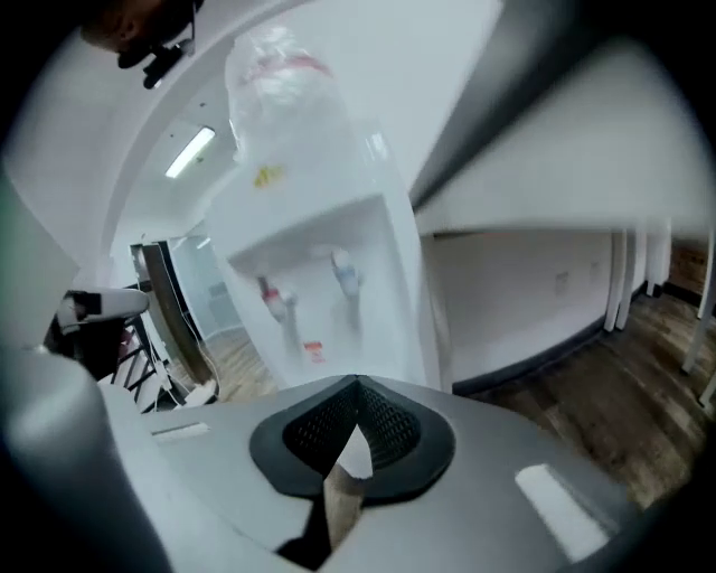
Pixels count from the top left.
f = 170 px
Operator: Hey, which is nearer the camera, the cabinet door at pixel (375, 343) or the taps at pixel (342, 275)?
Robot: The taps
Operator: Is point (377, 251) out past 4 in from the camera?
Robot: Yes
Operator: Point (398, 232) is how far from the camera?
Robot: 7.2 in
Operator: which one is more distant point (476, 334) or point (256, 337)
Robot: Point (476, 334)
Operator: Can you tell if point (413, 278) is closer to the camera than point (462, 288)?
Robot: Yes
